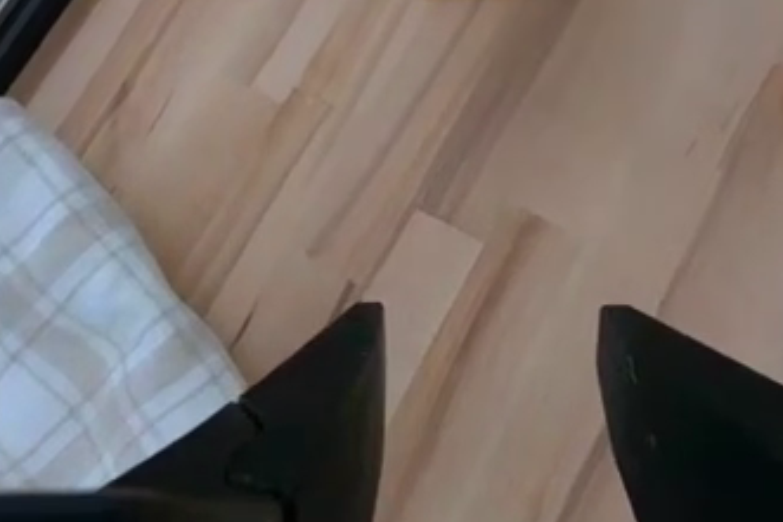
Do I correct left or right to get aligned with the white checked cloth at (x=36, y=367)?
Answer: Left, that's it.
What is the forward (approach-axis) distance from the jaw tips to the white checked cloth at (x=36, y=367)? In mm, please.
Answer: 223 mm more.
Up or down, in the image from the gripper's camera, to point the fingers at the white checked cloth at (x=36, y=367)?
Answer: Move the hand down.
